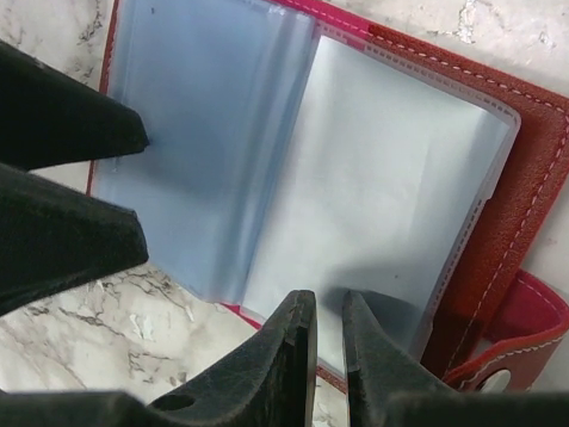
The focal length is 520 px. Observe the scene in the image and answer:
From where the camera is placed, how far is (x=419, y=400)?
0.106ft

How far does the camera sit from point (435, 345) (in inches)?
5.20

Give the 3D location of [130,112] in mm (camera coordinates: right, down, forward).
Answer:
(-48, -32, 172)

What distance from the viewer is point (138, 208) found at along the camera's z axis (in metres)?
0.188

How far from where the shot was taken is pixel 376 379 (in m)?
0.081

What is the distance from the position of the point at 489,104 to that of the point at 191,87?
0.090 m

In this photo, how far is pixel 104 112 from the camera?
168 mm

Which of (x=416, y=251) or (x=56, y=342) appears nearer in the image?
(x=416, y=251)

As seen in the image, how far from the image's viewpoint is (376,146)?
131 millimetres

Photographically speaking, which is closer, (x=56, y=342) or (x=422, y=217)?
(x=422, y=217)

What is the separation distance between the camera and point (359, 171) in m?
0.135

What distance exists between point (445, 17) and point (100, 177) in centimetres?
13.3

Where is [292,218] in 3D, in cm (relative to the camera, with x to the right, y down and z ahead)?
(0.3, 0.2, 15.3)

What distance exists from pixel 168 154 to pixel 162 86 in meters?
0.021

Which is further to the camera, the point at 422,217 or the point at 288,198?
the point at 288,198

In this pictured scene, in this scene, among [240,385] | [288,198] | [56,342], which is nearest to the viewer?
[240,385]

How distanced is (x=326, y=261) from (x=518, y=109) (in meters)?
0.066

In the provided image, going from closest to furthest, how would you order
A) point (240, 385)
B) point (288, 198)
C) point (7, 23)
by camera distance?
point (240, 385) < point (288, 198) < point (7, 23)

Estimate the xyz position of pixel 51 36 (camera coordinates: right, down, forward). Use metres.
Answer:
(-0.092, -0.070, 0.221)

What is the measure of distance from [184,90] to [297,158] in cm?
4.5

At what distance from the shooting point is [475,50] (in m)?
0.120

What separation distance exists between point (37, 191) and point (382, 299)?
0.281 ft

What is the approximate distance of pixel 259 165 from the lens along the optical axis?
155 millimetres
